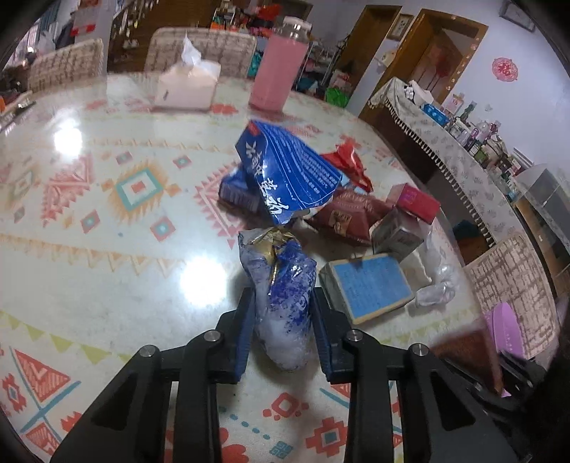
The camera depth at the red scrap at 347,162 is 11 inches.
The distance from the camera to the small grey carton at 395,237 is 7 inches.
In this image, the depth of the pink bottle at 277,69 is roughly 11 inches.
For the patterned bench at 107,256 versus the red box at 415,203, closer to the camera is the patterned bench.
When the torn blue bag at 289,174 and the crumpled blue-and-white wrapper at 281,281 are compared by distance to the camera, the closer is the crumpled blue-and-white wrapper.
In the real scene, the torn blue bag at 289,174 and the flat blue-topped box at 369,285 are separated by 4 inches, point to point.
From the viewpoint of this photo, the dark red pouch at 347,215 is 7 inches away.
